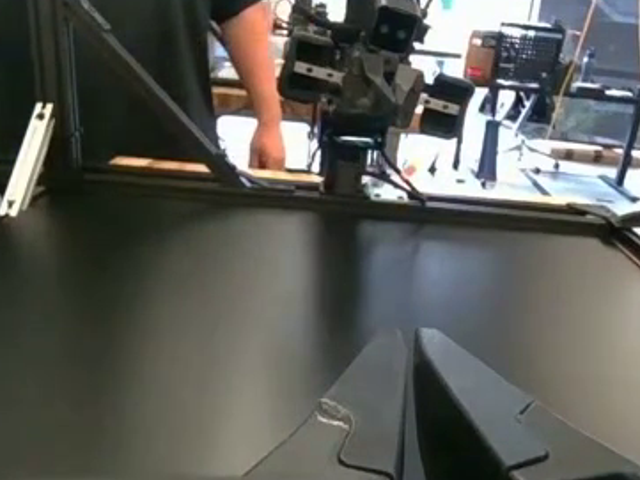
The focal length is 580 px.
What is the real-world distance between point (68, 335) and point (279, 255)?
0.728 feet

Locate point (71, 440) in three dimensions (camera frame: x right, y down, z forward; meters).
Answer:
(-0.140, 0.114, 0.332)

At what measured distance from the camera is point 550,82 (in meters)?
2.92

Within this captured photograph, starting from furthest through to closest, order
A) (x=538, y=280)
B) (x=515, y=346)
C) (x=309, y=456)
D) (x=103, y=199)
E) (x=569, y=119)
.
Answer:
(x=569, y=119)
(x=103, y=199)
(x=538, y=280)
(x=515, y=346)
(x=309, y=456)

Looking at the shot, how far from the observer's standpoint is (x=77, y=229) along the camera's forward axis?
2.057 feet

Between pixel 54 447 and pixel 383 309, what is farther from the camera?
pixel 383 309

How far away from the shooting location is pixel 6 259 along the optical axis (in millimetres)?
546

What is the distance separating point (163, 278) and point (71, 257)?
0.10m

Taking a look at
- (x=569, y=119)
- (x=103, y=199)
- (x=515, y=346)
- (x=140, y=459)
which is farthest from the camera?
(x=569, y=119)

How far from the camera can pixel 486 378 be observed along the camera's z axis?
8.0 centimetres

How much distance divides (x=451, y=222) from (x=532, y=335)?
286 millimetres

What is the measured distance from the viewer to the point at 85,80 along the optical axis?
0.80 metres

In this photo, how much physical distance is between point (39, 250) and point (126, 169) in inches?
9.70

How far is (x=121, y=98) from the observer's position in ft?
2.75

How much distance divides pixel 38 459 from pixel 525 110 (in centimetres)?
306.5

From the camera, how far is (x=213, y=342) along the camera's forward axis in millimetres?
434

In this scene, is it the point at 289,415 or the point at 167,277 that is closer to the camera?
the point at 289,415

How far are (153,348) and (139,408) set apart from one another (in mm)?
67

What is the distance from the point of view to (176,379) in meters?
0.39

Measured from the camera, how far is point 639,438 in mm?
357

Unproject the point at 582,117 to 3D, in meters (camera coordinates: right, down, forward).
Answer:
(1.576, -0.731, 3.356)

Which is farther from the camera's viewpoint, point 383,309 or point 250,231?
point 250,231

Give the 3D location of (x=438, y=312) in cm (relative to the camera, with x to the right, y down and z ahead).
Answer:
(10.6, 6.5, 50.2)
